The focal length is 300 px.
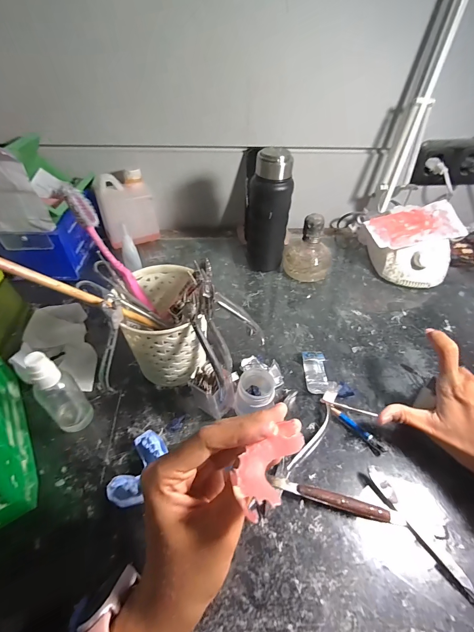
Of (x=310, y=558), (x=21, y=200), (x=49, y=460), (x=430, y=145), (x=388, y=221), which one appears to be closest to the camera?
(x=310, y=558)

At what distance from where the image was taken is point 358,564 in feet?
0.826

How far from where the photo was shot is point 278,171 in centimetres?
41.4

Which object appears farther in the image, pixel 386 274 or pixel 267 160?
pixel 386 274

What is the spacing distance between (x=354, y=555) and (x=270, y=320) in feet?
0.901

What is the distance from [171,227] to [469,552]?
611 millimetres

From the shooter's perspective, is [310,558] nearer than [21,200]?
Yes

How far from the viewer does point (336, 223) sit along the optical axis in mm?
637

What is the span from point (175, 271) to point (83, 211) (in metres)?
0.109

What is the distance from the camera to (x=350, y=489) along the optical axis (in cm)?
29.1

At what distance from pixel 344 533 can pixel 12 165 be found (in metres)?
0.515

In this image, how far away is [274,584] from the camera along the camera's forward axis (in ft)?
0.791

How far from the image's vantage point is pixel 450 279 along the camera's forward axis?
53.0 centimetres

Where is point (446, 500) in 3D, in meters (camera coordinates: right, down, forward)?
(0.198, 0.174, 0.286)

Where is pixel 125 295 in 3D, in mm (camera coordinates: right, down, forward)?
(-119, -21, 322)

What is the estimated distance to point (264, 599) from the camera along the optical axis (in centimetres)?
23.5

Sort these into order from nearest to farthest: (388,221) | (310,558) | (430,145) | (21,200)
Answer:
(310,558), (21,200), (388,221), (430,145)

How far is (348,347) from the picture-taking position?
41.2 cm

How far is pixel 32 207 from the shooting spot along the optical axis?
0.399 meters

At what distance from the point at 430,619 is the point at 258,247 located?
440 millimetres

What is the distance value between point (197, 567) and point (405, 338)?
0.383 metres

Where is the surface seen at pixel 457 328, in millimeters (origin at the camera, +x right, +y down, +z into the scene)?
(320, 19, 438)

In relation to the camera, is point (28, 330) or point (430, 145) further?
point (430, 145)
